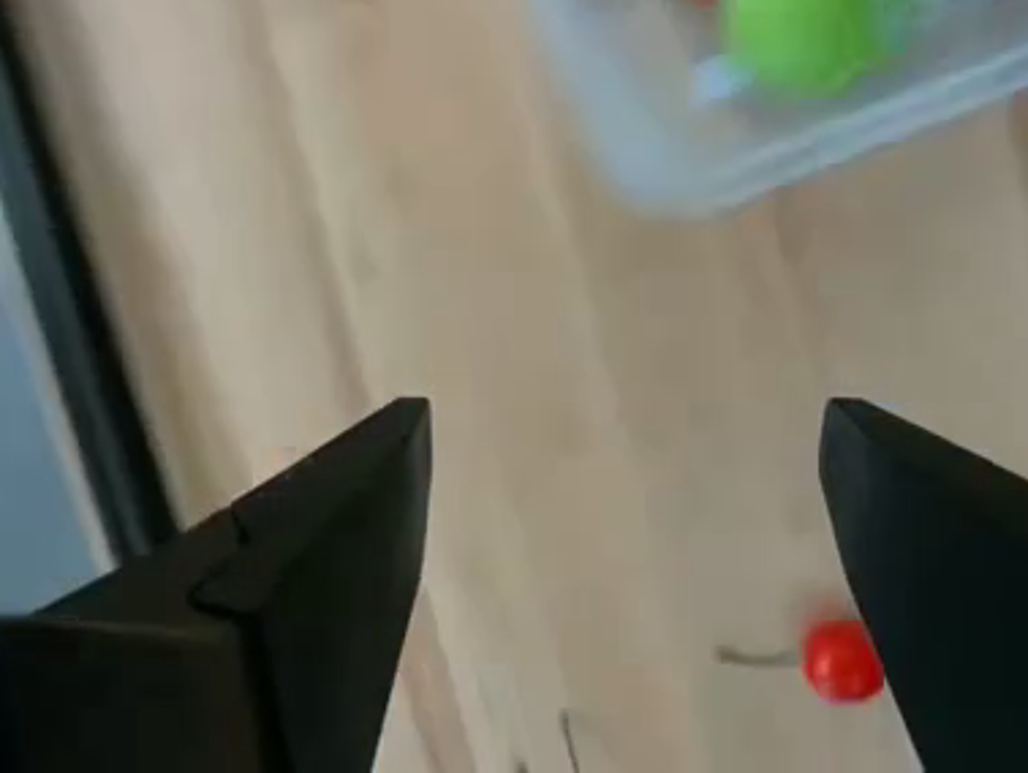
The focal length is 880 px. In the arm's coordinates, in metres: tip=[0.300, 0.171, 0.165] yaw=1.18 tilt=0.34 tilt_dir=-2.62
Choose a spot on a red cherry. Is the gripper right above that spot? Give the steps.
Red cherry: pixel (838, 654)
Where the gripper would land: (749, 278)
Error right in the image ≈ 0.032 m
Error up in the image ≈ -0.121 m
Image right, in the arm's axes = (cos(yaw), sin(yaw)) = (cos(1.18), sin(1.18)) = (0.381, 0.925)
Image up, in the arm's axes = (-sin(yaw), cos(yaw)) = (-0.925, 0.381)
Move = error right * image right + error up * image up = 0.032 * (0.381, 0.925) + (-0.121) * (-0.925, 0.381) = (0.124, -0.017) m
Goal = tip + move = (0.300, 0.171) + (0.124, -0.017) = (0.424, 0.154) m
Distance to move = sqrt(0.124^2 + (-0.017)^2) = 0.125 m
Lined up (within 0.02 m)? 0.125 >= 0.02, so no
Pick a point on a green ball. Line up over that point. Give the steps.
Green ball: pixel (819, 9)
Where the gripper would land: (749, 278)
Error right in the image ≈ 0.018 m
Error up in the image ≈ 0.071 m
Image right, in the arm's axes = (cos(yaw), sin(yaw)) = (cos(1.18), sin(1.18)) = (0.381, 0.925)
Image up, in the arm's axes = (-sin(yaw), cos(yaw)) = (-0.925, 0.381)
Move = error right * image right + error up * image up = 0.018 * (0.381, 0.925) + 0.071 * (-0.925, 0.381) = (-0.059, 0.044) m
Goal = tip + move = (0.300, 0.171) + (-0.059, 0.044) = (0.241, 0.215) m
Distance to move = sqrt((-0.059)^2 + 0.044^2) = 0.074 m
Lined up to begin with (within 0.02 m)? 0.074 >= 0.02, so no
